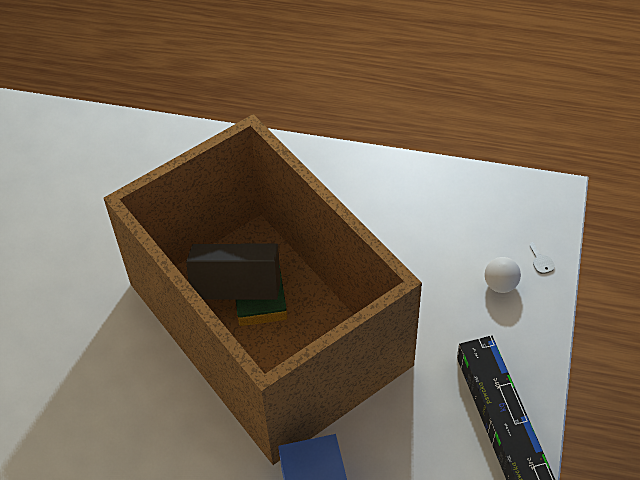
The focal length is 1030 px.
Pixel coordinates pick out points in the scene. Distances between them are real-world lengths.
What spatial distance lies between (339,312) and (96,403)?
0.300m

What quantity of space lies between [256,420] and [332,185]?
38.9cm

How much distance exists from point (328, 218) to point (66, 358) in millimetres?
353

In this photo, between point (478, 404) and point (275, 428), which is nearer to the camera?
point (275, 428)

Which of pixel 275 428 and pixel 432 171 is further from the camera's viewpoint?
pixel 432 171

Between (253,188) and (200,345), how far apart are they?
0.805 ft

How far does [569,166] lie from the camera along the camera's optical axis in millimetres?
2150

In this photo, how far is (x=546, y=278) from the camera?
4.090 ft

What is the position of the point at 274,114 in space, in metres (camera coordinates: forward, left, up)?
(2.261, 0.100, 0.276)

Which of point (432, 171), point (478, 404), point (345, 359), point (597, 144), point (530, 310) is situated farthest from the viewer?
point (597, 144)

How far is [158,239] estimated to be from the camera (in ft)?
3.974

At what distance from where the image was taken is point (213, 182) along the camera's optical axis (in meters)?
1.206

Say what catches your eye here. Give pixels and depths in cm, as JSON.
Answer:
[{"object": "ball", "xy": [502, 274], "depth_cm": 120.5}]

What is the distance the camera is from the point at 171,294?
1.088m

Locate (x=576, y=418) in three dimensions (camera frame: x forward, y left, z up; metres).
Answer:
(1.808, -0.452, -0.314)

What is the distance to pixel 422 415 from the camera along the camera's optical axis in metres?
1.143

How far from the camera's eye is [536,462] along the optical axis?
3.510 ft

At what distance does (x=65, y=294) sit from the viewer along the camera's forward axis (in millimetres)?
1252
